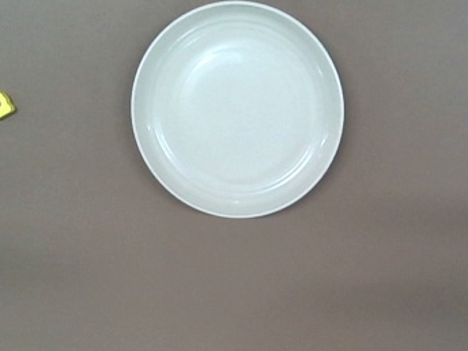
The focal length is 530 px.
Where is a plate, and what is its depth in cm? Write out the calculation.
Position in the image: (238, 95)
Endpoints: (237, 2), (237, 216)
Size in the image = 216 − 2 = 214 px
Real size ≈ 19.8 cm
Distance = focal length × real size / size in the image = 530 × 19.8 / 214 = 49.0 cm
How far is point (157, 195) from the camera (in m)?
0.539
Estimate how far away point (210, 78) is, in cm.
50.0
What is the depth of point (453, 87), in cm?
50.9
